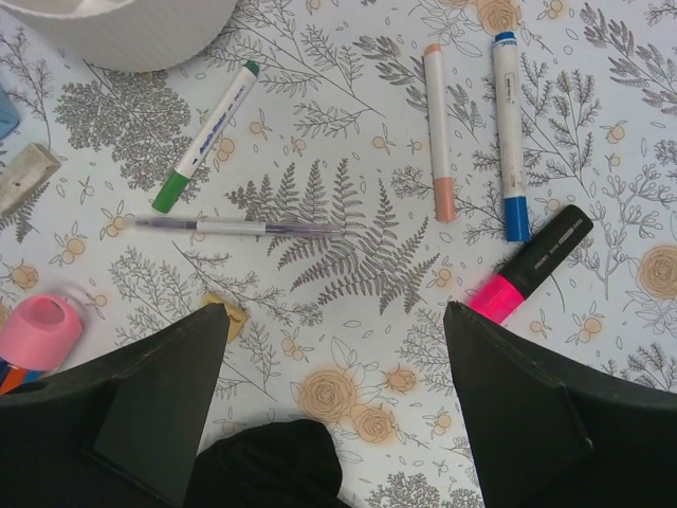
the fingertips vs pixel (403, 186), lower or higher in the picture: lower
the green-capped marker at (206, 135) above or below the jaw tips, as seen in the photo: above
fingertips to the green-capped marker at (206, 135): 0.19 metres
